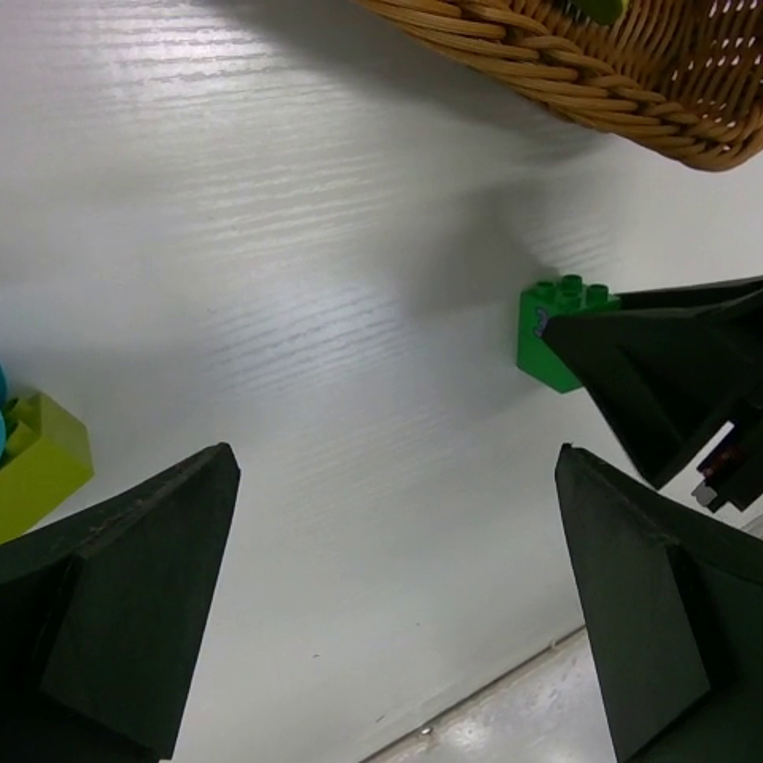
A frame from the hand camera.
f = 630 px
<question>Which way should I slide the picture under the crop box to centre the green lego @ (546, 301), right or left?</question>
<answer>left</answer>
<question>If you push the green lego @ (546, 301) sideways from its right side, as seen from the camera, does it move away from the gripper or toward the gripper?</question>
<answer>toward the gripper</answer>
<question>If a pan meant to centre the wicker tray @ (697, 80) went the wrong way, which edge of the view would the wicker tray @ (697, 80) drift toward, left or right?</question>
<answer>right</answer>
